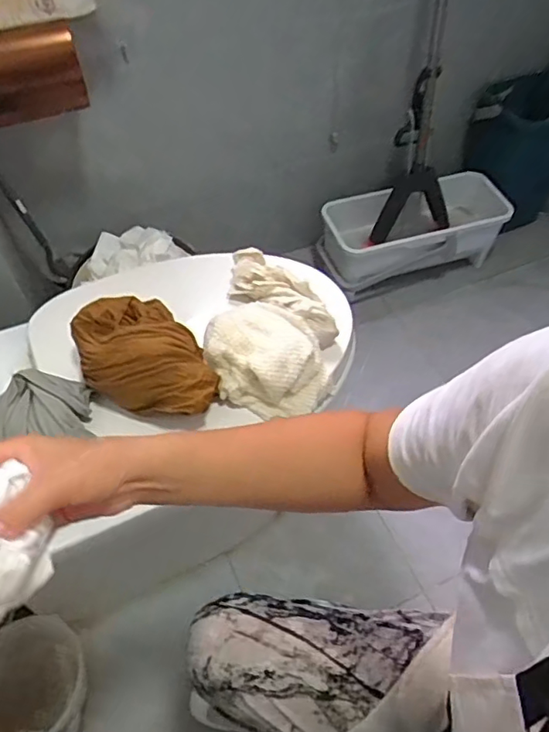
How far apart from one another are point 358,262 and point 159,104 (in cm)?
55.2

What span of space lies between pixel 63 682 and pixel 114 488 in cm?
61.1

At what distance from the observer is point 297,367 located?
0.715 metres

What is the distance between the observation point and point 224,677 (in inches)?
20.54

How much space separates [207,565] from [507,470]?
86.2cm

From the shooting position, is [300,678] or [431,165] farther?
[431,165]

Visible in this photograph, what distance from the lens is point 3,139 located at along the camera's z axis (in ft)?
3.690

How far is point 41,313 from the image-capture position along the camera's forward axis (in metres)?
0.806

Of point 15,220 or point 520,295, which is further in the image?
point 520,295

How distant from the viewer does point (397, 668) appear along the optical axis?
0.523 metres

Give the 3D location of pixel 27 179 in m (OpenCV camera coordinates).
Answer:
(-0.538, -0.406, 1.216)

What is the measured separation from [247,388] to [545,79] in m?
1.087

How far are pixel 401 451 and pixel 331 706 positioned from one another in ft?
0.932

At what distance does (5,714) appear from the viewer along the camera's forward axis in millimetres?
742

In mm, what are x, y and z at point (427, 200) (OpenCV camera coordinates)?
(379, -408, 1381)

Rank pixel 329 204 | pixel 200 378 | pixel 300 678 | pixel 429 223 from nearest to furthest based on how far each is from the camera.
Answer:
pixel 300 678
pixel 200 378
pixel 329 204
pixel 429 223

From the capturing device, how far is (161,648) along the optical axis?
988 millimetres

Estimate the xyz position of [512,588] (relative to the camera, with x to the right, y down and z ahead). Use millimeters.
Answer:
(123, 115, 289)

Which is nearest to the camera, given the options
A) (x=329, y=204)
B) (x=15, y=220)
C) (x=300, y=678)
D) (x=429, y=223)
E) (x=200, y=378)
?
(x=300, y=678)

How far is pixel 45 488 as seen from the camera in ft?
1.164

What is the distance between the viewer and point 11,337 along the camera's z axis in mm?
874

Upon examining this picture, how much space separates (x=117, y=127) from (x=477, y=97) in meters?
0.819

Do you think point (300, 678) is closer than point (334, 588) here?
Yes
